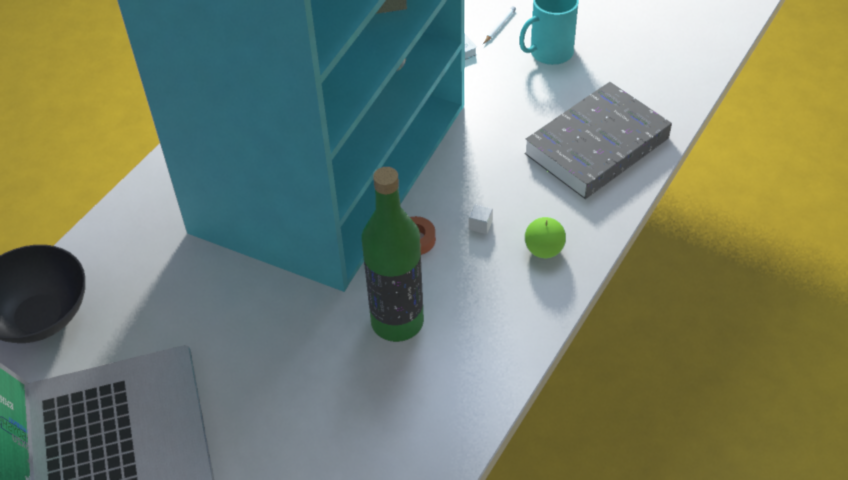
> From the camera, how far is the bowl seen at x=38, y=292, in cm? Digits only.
164
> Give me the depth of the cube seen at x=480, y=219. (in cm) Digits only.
167
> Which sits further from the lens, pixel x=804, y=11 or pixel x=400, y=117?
pixel x=804, y=11
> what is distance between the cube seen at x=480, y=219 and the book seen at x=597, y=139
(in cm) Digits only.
25
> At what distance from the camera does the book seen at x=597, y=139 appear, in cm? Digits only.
177
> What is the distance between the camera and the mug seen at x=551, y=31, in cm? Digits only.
188
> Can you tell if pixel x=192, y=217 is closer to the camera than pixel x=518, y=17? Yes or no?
Yes
